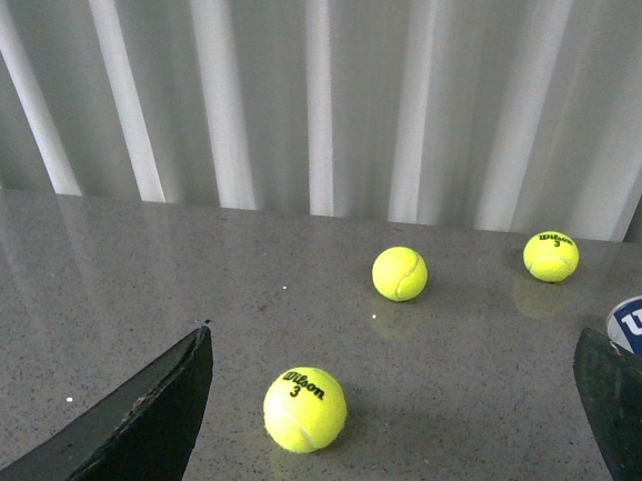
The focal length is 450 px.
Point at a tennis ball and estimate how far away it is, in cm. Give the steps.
Location: (303, 402)
Edge pixels: (304, 367), (304, 452)
Size in the image = 452 - 367 = 85 px
True size ≈ 6.7 cm
Distance = focal length × true size / size in the image = 450 × 6.7 / 85 = 35.5 cm
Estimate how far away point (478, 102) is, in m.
0.633
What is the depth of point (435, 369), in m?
0.460
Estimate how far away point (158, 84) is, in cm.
67.2
